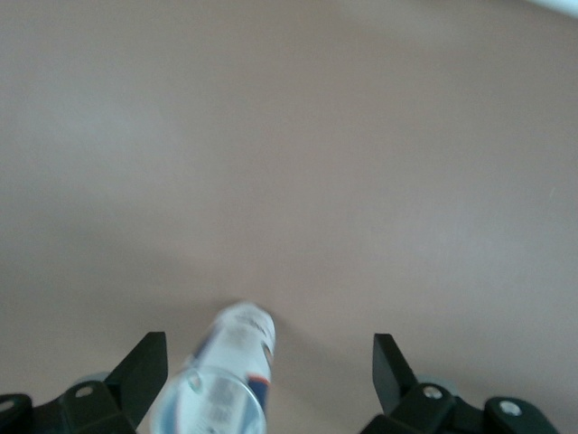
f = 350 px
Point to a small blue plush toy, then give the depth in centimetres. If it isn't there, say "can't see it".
can't see it

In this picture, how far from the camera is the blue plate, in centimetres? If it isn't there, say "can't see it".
can't see it

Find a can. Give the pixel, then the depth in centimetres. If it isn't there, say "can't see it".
227,381, 24.9 centimeters

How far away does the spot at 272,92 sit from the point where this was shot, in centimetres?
That's 44.4 centimeters.

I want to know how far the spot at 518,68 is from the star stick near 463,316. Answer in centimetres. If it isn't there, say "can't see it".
can't see it

